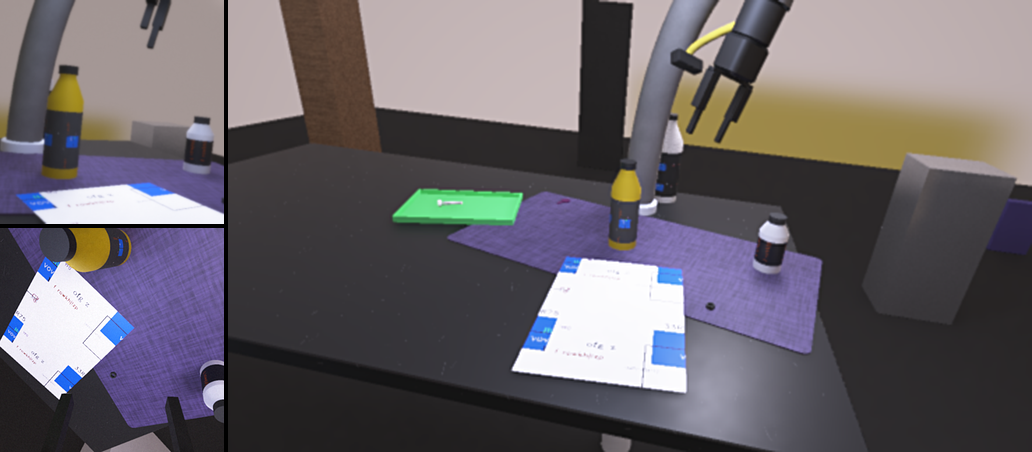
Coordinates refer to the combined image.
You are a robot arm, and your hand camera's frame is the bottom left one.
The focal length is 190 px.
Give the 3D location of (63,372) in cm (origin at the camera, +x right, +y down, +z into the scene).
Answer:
(-11.7, 7.8, 46.3)

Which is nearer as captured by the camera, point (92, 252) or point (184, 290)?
point (92, 252)

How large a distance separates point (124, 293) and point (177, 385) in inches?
8.15

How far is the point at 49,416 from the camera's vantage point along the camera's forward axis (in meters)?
1.890

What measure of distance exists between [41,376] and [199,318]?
0.395m

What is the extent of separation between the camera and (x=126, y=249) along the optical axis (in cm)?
27.7

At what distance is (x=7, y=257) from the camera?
39.0cm

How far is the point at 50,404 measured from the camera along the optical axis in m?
0.533

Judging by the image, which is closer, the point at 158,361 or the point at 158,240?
the point at 158,240

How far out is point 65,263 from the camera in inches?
13.78

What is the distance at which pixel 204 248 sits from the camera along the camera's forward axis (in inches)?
10.63

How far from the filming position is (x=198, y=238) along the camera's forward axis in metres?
0.268

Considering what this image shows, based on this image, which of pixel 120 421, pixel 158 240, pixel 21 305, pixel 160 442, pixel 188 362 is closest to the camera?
pixel 158 240

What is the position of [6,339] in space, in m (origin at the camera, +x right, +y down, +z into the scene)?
(-0.261, -0.002, 0.482)

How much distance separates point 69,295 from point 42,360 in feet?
0.617

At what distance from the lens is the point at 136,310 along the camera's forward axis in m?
0.341

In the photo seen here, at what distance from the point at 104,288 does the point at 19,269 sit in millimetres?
184
